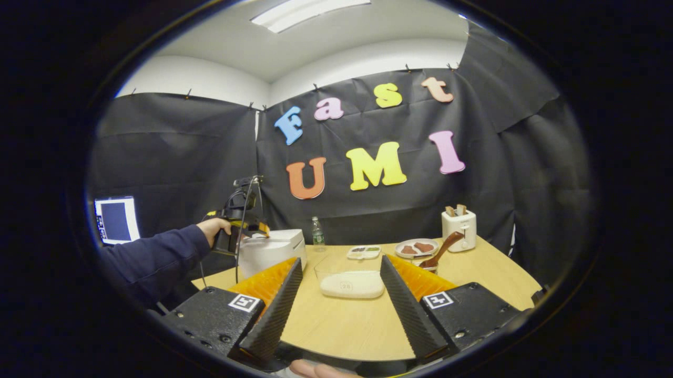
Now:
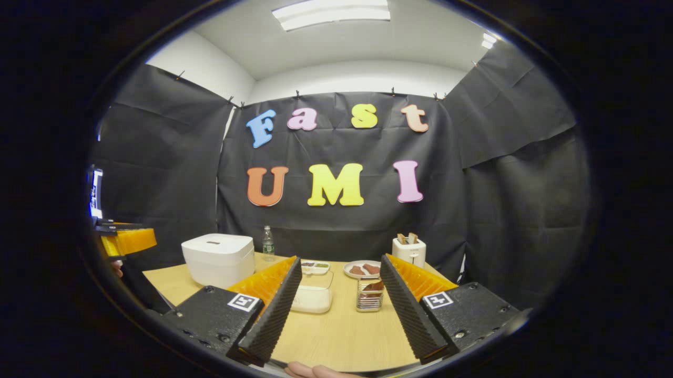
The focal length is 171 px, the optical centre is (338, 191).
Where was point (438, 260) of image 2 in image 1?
[489, 232]
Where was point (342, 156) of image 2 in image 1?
[376, 137]
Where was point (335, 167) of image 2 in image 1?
[371, 149]
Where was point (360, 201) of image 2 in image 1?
[403, 179]
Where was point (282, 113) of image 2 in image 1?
[306, 107]
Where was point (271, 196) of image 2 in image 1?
[313, 188]
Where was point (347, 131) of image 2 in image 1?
[375, 112]
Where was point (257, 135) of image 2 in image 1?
[287, 132]
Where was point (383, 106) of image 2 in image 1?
[402, 83]
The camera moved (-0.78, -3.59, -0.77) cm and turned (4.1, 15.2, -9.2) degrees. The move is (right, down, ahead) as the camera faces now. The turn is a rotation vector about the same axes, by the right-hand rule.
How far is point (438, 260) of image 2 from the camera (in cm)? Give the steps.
Same point in image 1: (489, 232)
Lens distortion: too large to triangulate
Depth by eye: about 92.1 cm
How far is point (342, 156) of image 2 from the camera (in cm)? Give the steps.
Same point in image 1: (376, 137)
Lens distortion: too large to triangulate
Depth by eye: about 109.3 cm
